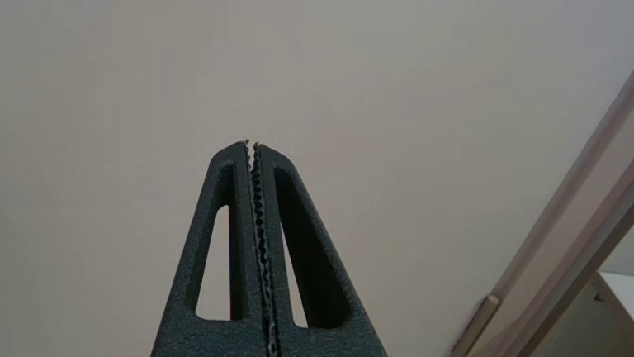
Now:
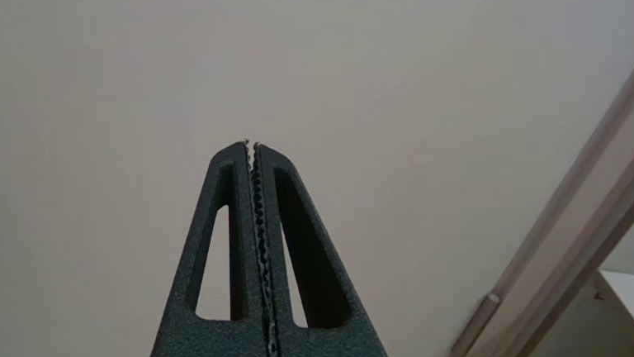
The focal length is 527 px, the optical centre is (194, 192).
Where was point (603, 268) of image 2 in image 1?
[603, 270]
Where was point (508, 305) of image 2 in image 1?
[508, 306]
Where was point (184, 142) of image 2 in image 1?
[183, 144]
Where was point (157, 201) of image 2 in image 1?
[156, 203]
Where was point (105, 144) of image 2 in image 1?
[103, 146]
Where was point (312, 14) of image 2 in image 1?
[310, 16]
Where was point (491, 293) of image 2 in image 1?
[491, 295]
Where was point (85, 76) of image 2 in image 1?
[83, 78]
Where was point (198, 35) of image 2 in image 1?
[196, 38]
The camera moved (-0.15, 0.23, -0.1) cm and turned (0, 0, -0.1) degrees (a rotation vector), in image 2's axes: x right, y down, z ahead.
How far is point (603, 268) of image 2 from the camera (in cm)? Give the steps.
In image 1: (603, 270)
Lens distortion: too large to triangulate
Estimated depth ≈ 58.8 cm
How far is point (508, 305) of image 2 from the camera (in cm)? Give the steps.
In image 1: (508, 306)
Lens distortion: small
Without the rotation = (508, 306) rotated by (0, 0, 0.1) degrees = (508, 307)
Parallax in y = 307 - 305 = 2 px, too small to triangulate
Estimated depth ≈ 66.1 cm
